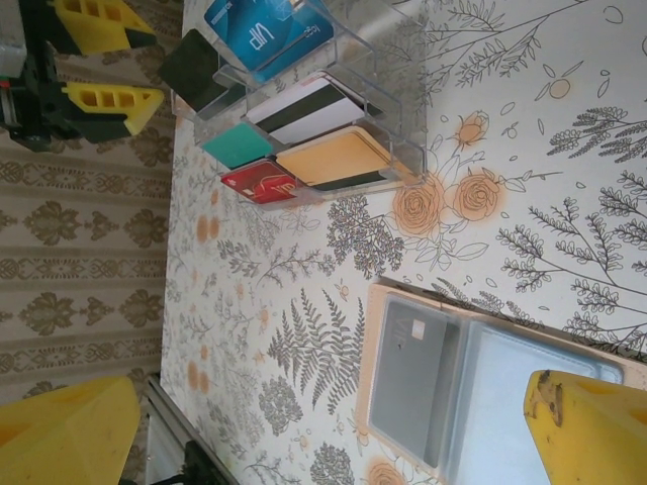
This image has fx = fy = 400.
Input: Lateral shift needed to align the end effector with the teal card at pixel <238, 141>, in millimeters? Roughly is fine. Use a full sentence.
Output: To line the gripper up with the teal card at pixel <238, 141>, it needs to move 71 millimeters left.
Input: Please report the up or down distance, in the wrist camera image, between the gripper's pointing line and the teal card at pixel <238, 141>. Answer in millimeters. Roughly is fine. Use a full sentence.
Output: For the arm to point straight at the teal card at pixel <238, 141>, its up/down shift in the gripper's own frame is 10 millimeters up.
Input: Along the hand's own axes, what displacement gets it to the blue VIP card at pixel <268, 30>, in millimeters? Roughly is fine. Use a full sentence.
Output: Relative to the jaws and in their own frame, the blue VIP card at pixel <268, 30> is 34 millimeters left, 87 millimeters up and 197 millimeters forward.
Input: What side-to-side motion aligns the claw with the red card at pixel <258, 182>, in millimeters? Roughly is fine. Use a full sentence.
Output: The arm's lateral step to align the jaws with the red card at pixel <258, 182> is 57 millimeters left.
Input: Along the gripper's axis, how far is the tan-orange card at pixel <334, 163> ahead of the jaws, in millimeters? Roughly is fine. Use a full sentence.
Output: Projected onto the approach axis, the distance from the fingertips to the tan-orange card at pixel <334, 163> comes to 192 millimeters.
Input: After a 50 millimeters push forward along its pointing axis, is the end effector still shy of the grey card at pixel <409, 379>?
Output: Yes
Input: Left/right offset of the grey card at pixel <409, 379> with respect to the end effector, in millimeters? Roughly is fine. Use a full sentence.
Output: To be in line with the grey card at pixel <409, 379>, the fingertips should slide 51 millimeters right.
